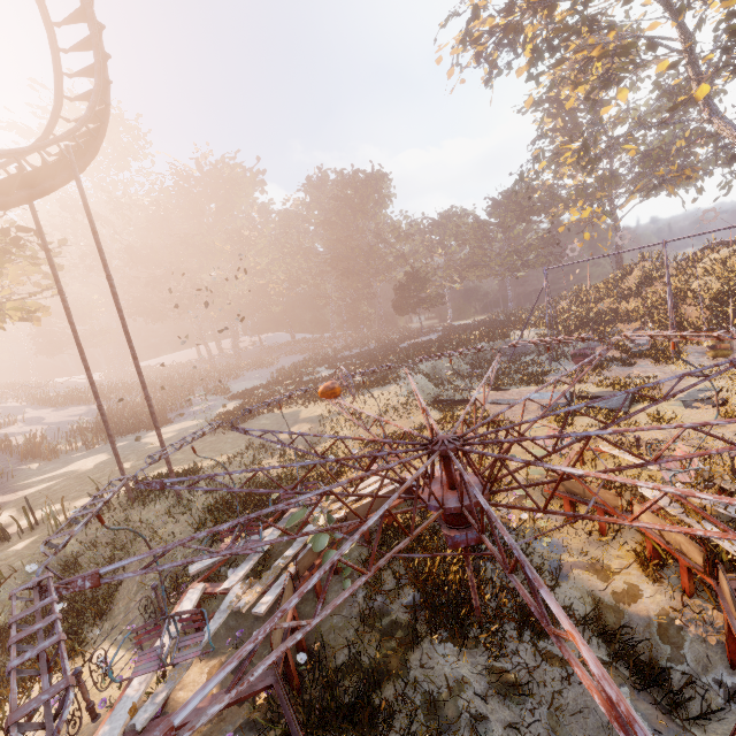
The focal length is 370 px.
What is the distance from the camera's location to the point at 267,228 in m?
64.1

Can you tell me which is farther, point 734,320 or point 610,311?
point 610,311

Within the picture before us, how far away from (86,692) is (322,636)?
13.6ft

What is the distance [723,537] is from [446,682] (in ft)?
14.0

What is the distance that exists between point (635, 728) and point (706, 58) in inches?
1303

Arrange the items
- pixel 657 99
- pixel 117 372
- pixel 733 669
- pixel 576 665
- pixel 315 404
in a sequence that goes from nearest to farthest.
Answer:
pixel 576 665 → pixel 733 669 → pixel 315 404 → pixel 657 99 → pixel 117 372

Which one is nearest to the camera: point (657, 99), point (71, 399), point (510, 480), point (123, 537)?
point (510, 480)

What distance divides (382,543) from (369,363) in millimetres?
25211

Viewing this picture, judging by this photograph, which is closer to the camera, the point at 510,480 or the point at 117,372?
the point at 510,480

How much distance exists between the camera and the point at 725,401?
42.5 ft

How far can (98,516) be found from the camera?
4664mm

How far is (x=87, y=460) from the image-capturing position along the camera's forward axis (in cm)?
2161

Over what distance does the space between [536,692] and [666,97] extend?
57.6 m

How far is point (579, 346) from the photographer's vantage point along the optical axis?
26.7 meters

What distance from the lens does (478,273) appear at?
60.5 metres

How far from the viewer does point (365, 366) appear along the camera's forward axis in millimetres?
31984

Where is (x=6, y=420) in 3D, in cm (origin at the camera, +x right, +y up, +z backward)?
(-3120, -451, -3175)

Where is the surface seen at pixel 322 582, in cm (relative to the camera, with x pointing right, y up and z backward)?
(-103, -484, -831)

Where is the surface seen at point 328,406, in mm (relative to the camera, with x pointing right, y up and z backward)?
(-2424, -2354, -22484)

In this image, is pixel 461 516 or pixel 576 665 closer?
pixel 576 665

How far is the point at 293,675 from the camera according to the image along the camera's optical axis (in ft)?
19.9

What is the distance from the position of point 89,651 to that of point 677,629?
11.8m

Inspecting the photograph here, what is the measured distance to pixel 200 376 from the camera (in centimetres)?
4812
